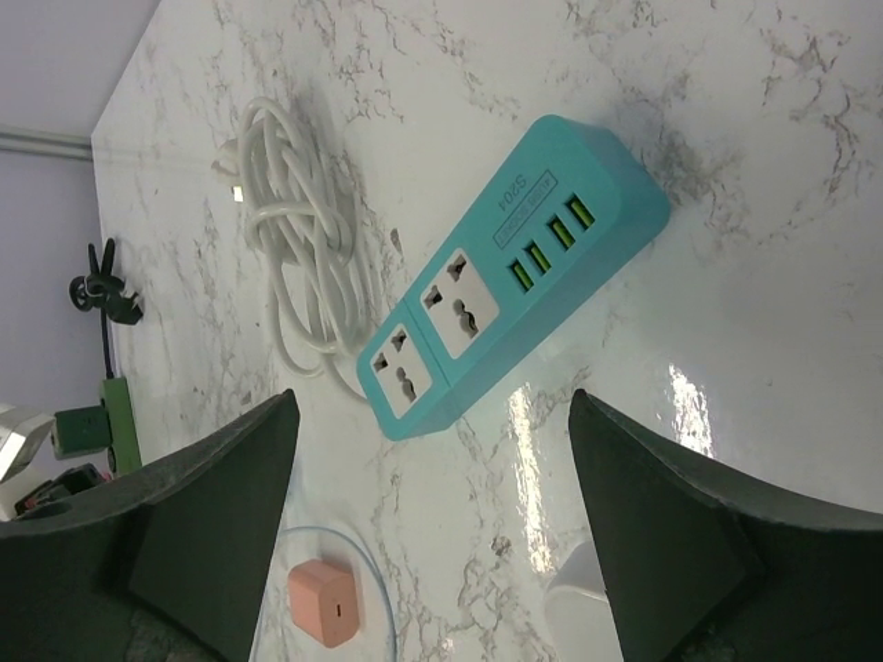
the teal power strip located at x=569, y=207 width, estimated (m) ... 0.06
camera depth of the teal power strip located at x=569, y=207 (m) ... 0.18
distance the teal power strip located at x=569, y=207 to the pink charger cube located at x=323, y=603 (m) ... 0.29
